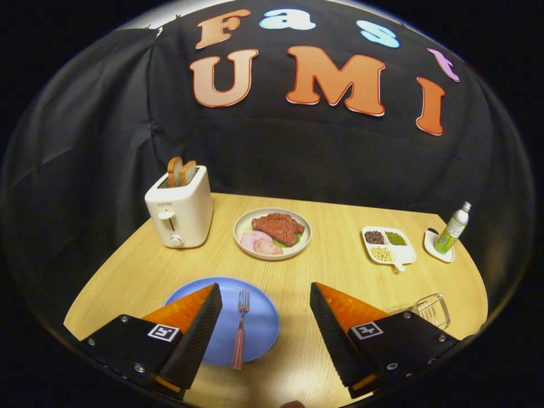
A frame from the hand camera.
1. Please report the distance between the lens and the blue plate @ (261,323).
about 25.4 cm
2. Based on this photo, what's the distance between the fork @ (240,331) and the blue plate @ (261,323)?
about 4.1 cm
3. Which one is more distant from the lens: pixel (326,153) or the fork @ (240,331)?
pixel (326,153)
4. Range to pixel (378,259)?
about 38.5 cm
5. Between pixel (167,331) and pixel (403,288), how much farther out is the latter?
about 24.5 cm
